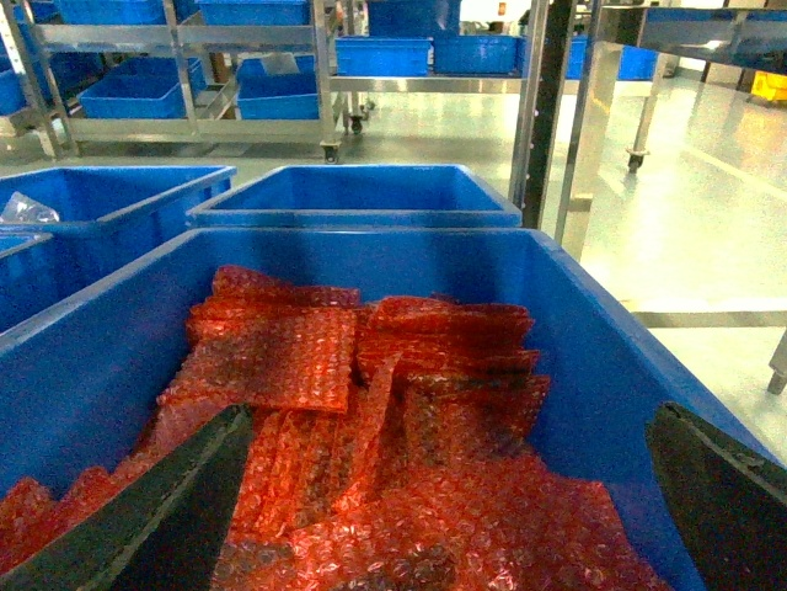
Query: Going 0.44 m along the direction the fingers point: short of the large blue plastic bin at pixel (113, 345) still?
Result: No.
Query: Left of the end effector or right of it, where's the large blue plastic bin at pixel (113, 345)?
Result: left
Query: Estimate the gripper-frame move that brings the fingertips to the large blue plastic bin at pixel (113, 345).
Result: 0.207 m to the left, 0.119 m down, 0.194 m forward.
